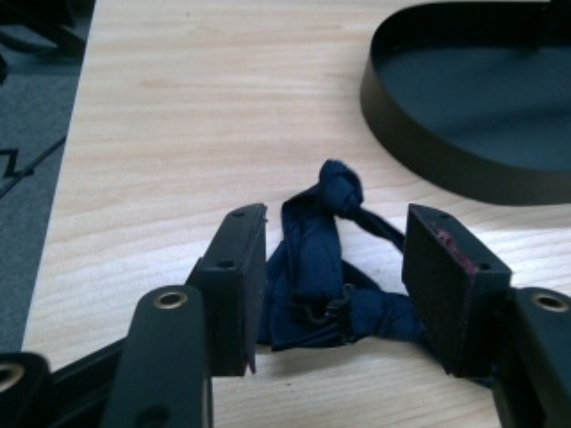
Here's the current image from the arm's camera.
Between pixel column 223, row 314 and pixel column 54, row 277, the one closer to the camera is pixel column 223, row 314.
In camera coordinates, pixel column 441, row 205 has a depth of 199 millimetres.
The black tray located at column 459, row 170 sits 190 millimetres from the camera.
